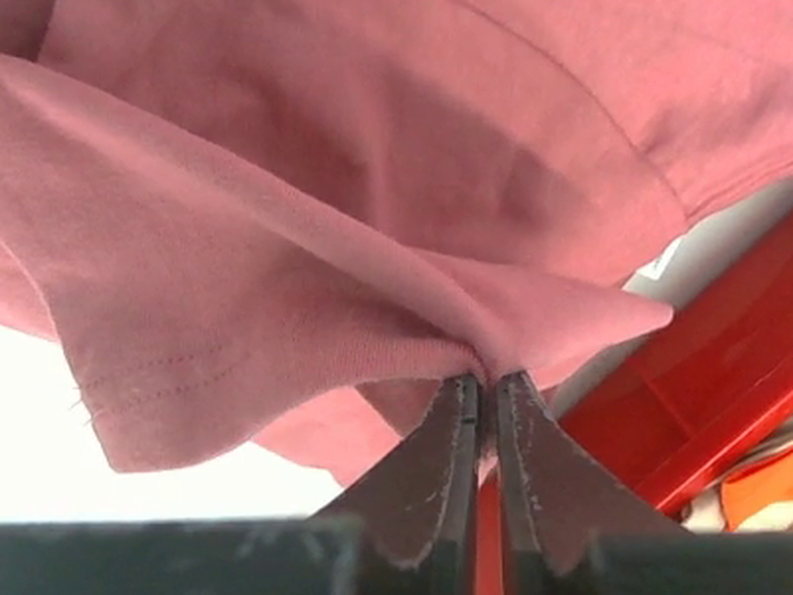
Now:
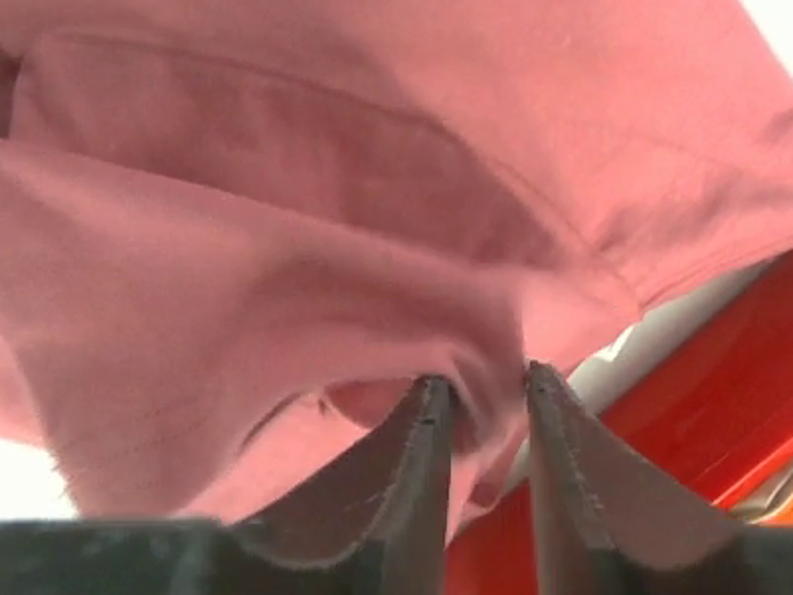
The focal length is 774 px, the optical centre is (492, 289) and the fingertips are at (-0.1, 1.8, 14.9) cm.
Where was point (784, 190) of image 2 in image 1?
out of view
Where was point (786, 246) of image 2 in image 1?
out of view
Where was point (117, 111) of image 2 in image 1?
out of view
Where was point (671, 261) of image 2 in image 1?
[719, 164]
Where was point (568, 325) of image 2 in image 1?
[613, 235]
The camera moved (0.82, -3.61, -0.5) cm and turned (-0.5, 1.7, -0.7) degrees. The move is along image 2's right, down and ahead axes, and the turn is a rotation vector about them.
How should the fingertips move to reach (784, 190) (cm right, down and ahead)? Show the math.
Match in image 1: out of view, so can't triangulate
Depth by eye ≈ 28.1 cm
Right of the camera = (x - centre x) · depth / focal length = (784 - 492) · 28.1 / 774 = 10.6 cm
Down from the camera = (y - centre y) · depth / focal length = (190 - 289) · 28.1 / 774 = -3.6 cm
From the fingertips = (right, down, depth) - fingertips = (10.6, -3.6, 28.1) - (-0.1, 1.8, 14.9) = (10.7, -5.4, 13.2) cm
Would the fingertips close on that exact spot? no
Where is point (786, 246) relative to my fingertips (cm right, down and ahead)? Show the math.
Match in image 1: out of view, so can't triangulate
Depth by eye ≈ 29.4 cm
Right of the camera = (x - centre x) · depth / focal length = (786 - 492) · 29.4 / 774 = 11.2 cm
Down from the camera = (y - centre y) · depth / focal length = (246 - 289) · 29.4 / 774 = -1.6 cm
From the fingertips = (right, down, depth) - fingertips = (11.2, -1.6, 29.4) - (-0.1, 1.8, 14.9) = (11.3, -3.4, 14.5) cm
Would the fingertips close on that exact spot? no
